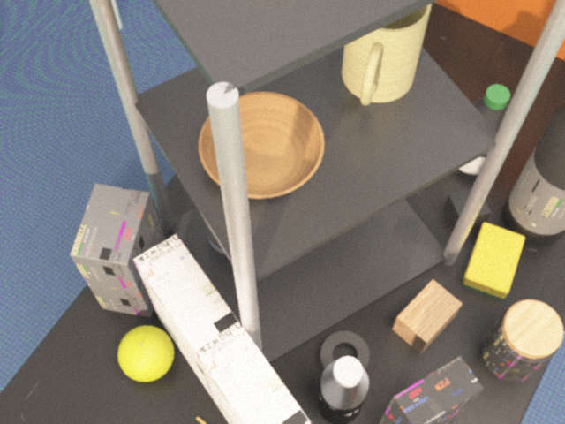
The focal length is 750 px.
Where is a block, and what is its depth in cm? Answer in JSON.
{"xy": [426, 316], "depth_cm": 94.2}
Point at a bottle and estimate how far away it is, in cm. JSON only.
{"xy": [342, 391], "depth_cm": 81.2}
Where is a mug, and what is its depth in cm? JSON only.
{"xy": [388, 58], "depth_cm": 72.4}
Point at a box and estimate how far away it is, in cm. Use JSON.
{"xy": [116, 246], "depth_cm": 84.8}
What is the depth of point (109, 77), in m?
2.011
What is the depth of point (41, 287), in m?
1.734
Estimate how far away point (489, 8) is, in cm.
118.8
